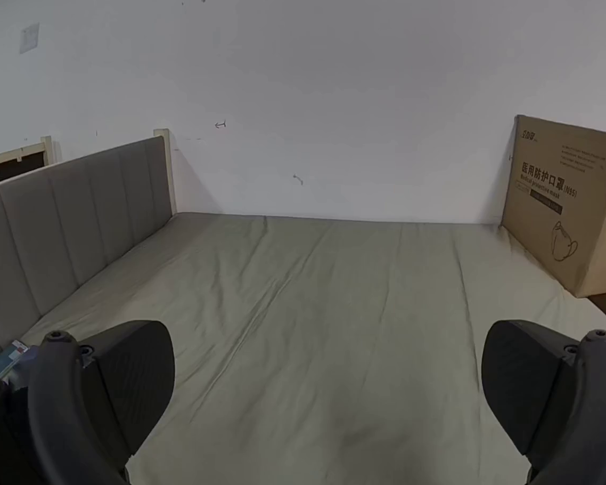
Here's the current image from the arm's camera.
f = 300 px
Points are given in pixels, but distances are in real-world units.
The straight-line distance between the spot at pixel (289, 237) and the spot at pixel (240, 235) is 7.2 inches.
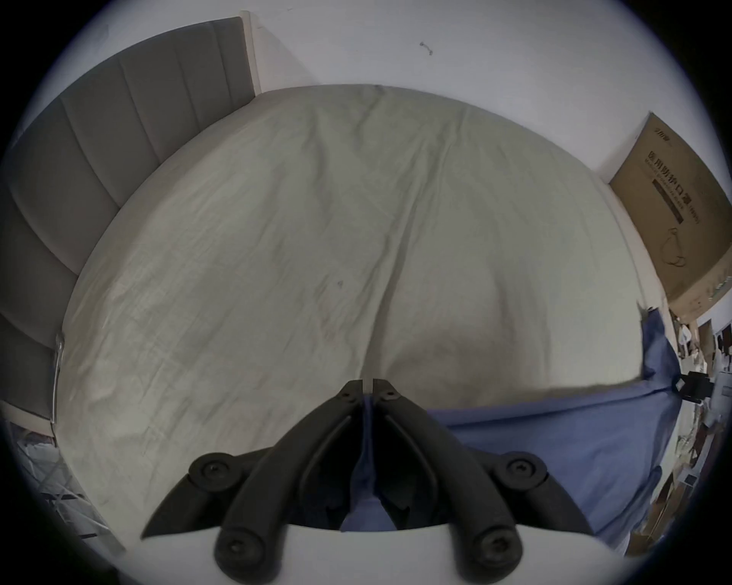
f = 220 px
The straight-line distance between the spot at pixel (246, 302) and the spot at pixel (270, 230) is 2.8 inches.
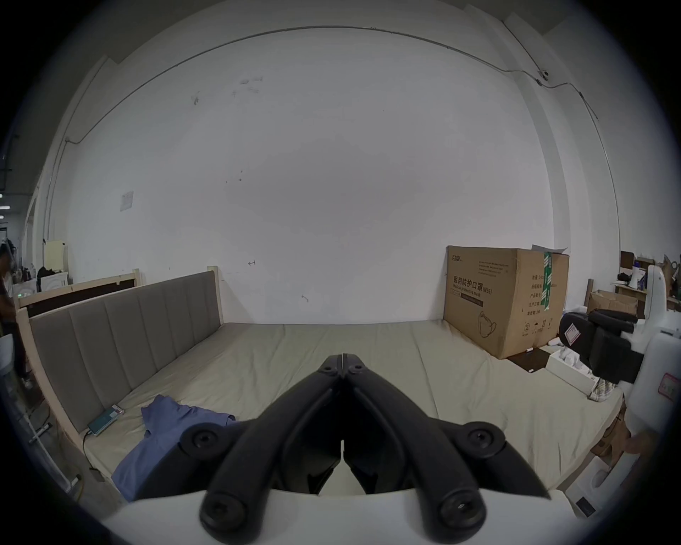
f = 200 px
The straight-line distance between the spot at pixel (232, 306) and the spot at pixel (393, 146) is 58.1 inches.
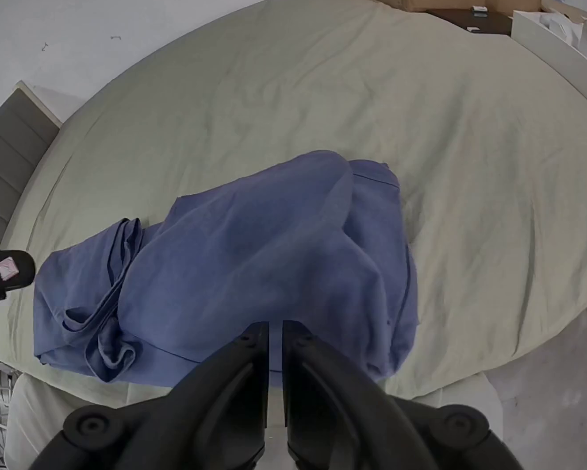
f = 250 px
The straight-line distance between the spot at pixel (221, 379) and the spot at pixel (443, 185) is 7.9 inches.
